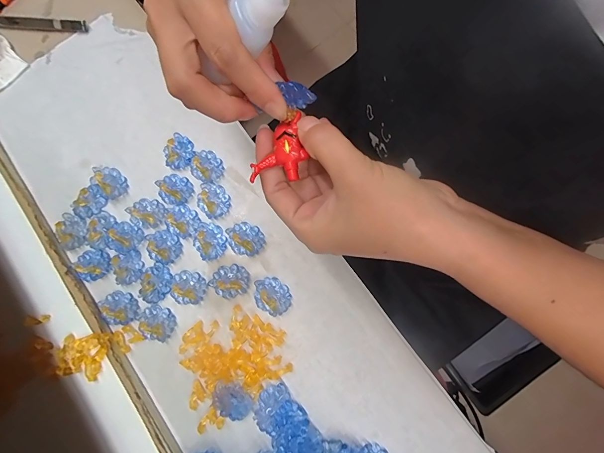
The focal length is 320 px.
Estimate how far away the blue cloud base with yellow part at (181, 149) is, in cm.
32.8
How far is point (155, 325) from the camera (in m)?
0.295
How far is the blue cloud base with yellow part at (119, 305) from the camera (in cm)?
30.4
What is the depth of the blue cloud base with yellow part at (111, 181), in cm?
32.3
